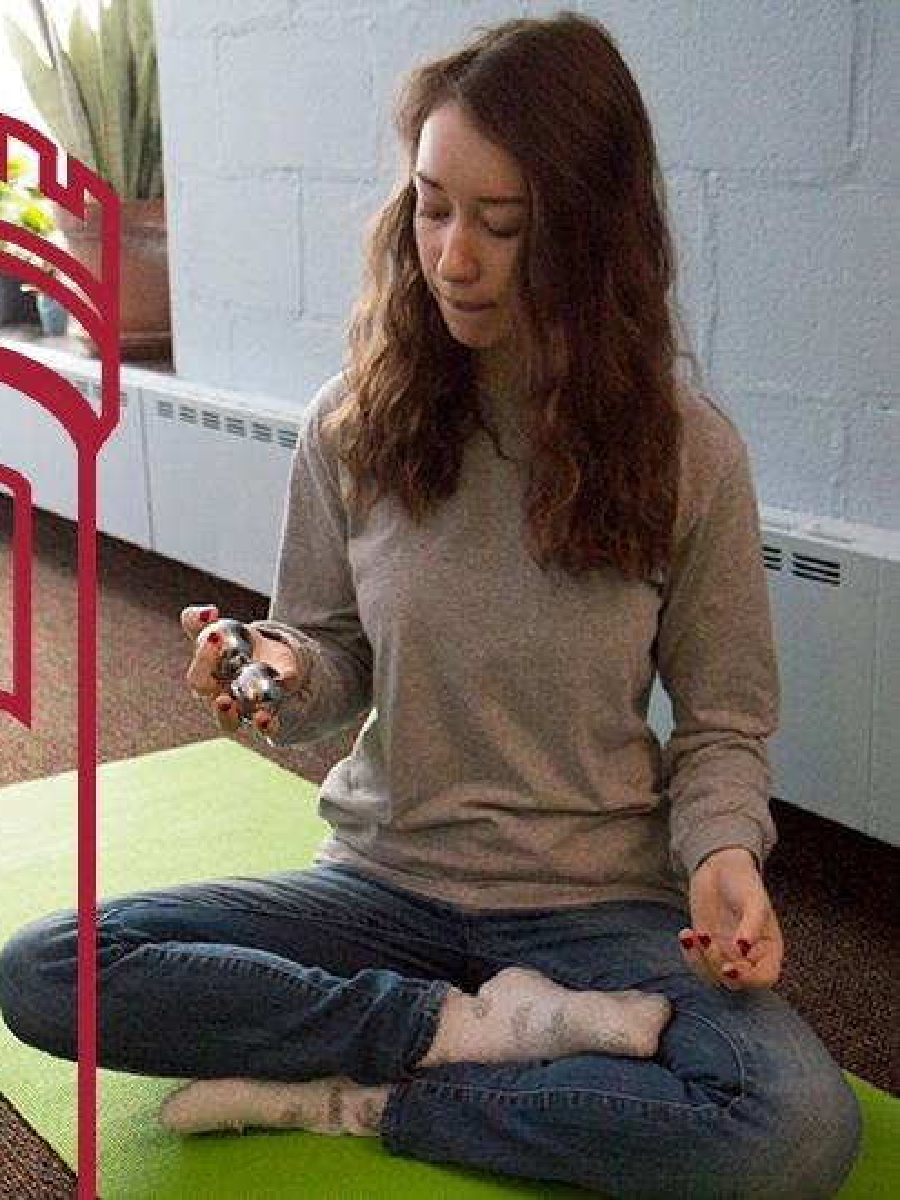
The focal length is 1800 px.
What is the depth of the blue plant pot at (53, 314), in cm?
341.0
